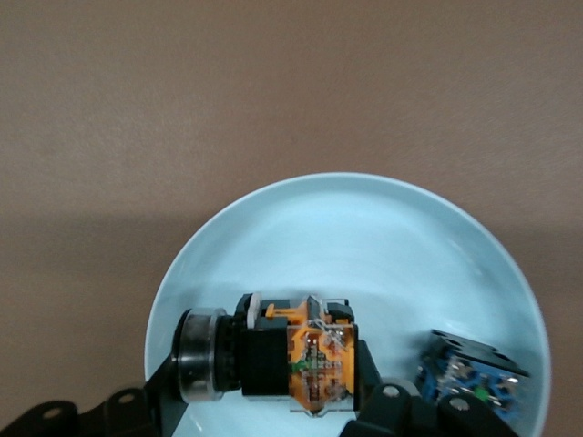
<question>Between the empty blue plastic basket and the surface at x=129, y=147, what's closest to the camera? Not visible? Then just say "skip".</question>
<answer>skip</answer>
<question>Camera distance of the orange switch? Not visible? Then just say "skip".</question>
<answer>About 5 inches</answer>
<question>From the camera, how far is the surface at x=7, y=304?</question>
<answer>About 8 inches</answer>
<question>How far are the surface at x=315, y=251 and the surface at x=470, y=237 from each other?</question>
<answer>About 3 inches</answer>
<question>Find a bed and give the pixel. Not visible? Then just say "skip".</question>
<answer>skip</answer>
